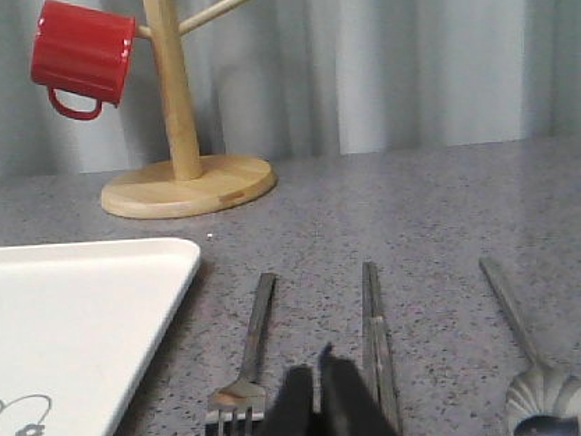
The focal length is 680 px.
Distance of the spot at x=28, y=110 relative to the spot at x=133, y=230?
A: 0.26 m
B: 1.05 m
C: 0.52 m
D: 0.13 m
A

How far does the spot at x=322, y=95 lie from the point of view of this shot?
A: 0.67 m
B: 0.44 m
A

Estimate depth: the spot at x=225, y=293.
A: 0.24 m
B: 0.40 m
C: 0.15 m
B

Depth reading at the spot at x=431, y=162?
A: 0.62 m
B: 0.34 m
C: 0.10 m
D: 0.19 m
A

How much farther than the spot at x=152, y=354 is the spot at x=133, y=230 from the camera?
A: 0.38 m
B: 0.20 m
B

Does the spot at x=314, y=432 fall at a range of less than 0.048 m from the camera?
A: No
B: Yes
A

